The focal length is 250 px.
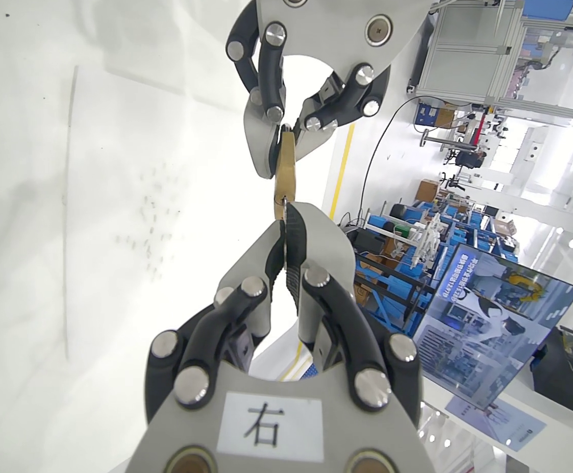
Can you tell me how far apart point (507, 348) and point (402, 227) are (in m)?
2.020

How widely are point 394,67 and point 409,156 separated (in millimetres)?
2009

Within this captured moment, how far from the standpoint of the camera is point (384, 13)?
0.092m

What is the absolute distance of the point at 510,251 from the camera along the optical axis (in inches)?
167.13

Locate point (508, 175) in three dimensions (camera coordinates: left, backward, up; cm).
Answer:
(-541.1, -570.7, 146.9)

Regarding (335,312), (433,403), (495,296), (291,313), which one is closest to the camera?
(335,312)

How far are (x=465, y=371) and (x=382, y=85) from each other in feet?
9.724

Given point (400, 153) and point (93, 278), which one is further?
point (400, 153)

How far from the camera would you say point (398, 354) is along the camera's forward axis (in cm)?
7.3

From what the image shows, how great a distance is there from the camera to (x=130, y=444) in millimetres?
389

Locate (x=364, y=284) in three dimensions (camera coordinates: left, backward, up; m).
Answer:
(-0.865, -2.709, -0.515)

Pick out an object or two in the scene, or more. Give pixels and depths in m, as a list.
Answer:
- thin silver key [285, 251]: 0.112 m

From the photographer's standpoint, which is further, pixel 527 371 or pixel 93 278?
pixel 527 371

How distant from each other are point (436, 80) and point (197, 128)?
133.10 inches

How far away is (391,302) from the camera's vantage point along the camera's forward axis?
295.3 cm

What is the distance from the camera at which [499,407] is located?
3618mm

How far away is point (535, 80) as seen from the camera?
218.4 cm

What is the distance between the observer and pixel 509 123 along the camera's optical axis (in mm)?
5332
